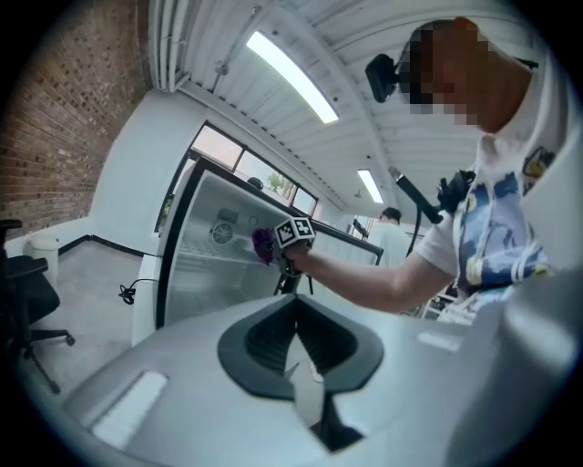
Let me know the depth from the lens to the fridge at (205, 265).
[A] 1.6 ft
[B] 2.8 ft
[A]
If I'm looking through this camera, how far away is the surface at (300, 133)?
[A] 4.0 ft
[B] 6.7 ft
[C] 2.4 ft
[B]
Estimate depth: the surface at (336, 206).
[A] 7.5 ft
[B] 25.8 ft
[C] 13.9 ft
[C]
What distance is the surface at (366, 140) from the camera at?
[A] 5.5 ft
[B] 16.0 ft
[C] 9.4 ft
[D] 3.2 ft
[A]
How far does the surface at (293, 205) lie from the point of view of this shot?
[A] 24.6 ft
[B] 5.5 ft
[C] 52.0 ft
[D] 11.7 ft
[D]
